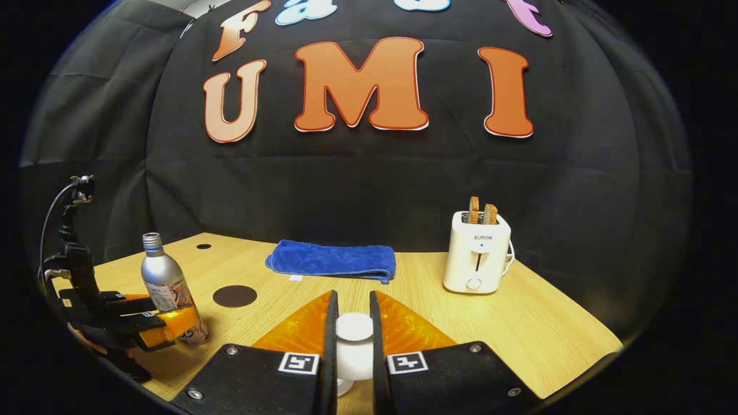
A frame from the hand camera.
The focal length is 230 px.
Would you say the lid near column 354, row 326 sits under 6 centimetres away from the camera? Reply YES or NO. NO.
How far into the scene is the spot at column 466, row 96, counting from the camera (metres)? 0.50 metres.
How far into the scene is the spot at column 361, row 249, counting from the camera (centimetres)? 63 centimetres.
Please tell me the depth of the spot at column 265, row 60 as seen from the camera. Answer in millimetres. 553 millimetres.
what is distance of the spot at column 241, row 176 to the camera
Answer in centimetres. 67 centimetres.
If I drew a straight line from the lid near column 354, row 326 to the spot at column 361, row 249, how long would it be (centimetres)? 52 centimetres.
